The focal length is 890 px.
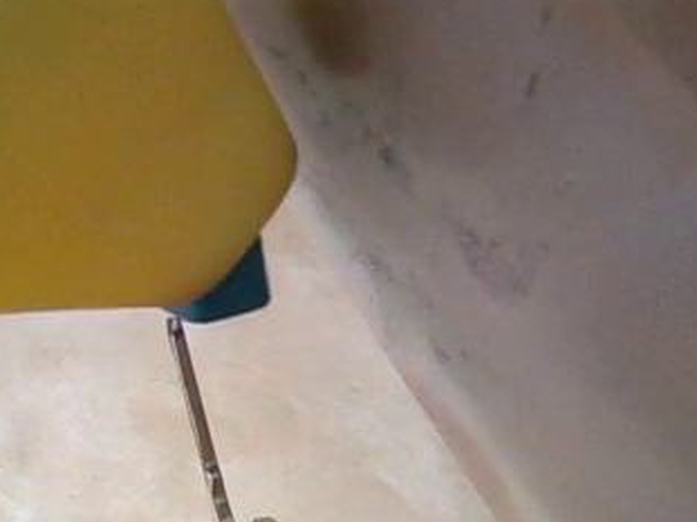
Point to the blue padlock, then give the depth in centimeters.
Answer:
[229, 287], 6.9 centimeters

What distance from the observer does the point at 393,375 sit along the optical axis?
0.462 ft

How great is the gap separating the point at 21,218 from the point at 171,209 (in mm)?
12

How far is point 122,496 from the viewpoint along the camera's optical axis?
0.136 metres

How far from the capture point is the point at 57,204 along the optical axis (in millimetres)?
50

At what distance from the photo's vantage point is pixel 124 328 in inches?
5.71

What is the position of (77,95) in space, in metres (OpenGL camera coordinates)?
(-0.015, 0.009, -0.047)

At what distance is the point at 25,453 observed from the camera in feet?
0.455

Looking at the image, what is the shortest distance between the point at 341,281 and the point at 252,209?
82 millimetres

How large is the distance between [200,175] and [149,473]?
90 millimetres

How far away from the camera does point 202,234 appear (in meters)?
0.062

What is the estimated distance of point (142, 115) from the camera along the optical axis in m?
0.052

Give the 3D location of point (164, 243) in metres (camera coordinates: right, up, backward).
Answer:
(-0.013, 0.001, -0.060)

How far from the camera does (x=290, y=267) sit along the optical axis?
0.147 m

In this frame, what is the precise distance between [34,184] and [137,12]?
0.011 m
